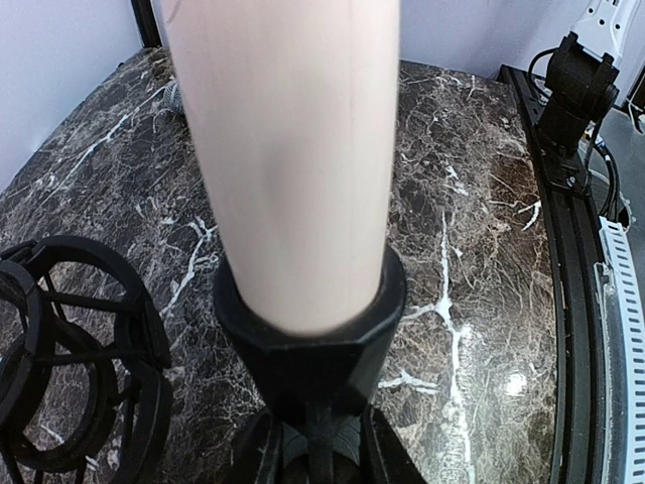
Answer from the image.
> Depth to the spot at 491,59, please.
510 mm, roughly.
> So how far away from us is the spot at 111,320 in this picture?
263 mm or so.
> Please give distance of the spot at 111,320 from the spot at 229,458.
Roughly 155 mm in a straight line.
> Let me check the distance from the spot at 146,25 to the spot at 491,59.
Around 698 mm, point to point.
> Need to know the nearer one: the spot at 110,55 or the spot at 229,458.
Looks like the spot at 229,458.
